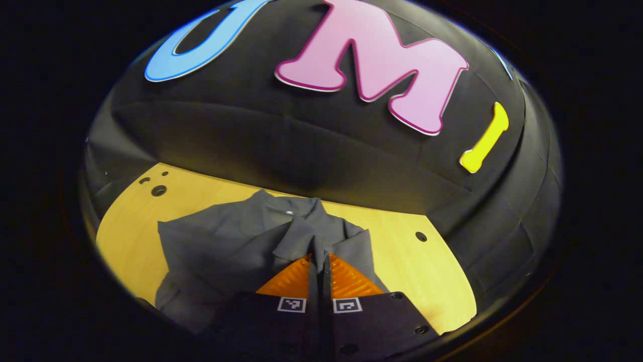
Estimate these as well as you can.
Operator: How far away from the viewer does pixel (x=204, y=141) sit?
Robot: 29cm
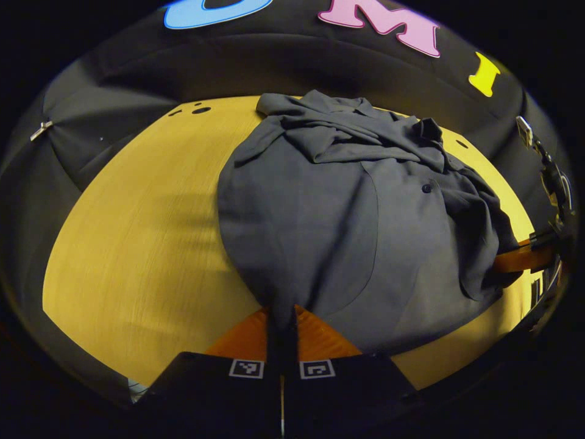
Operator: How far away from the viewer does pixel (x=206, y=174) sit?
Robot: 24cm
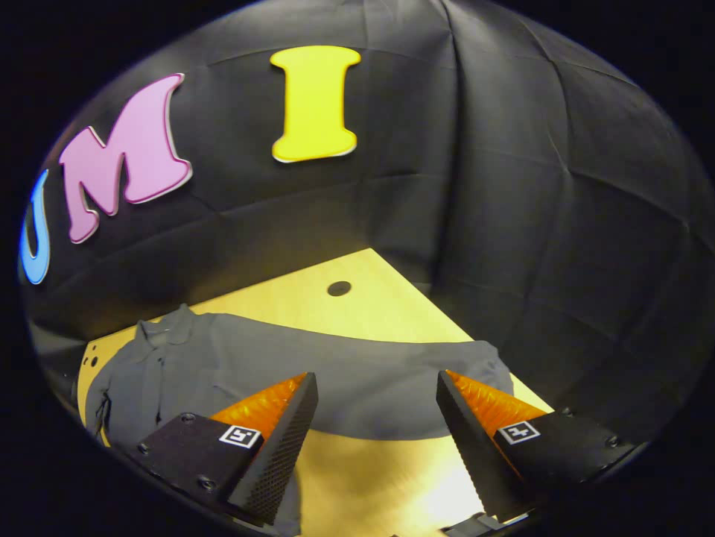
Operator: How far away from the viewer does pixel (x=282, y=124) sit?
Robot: 36cm
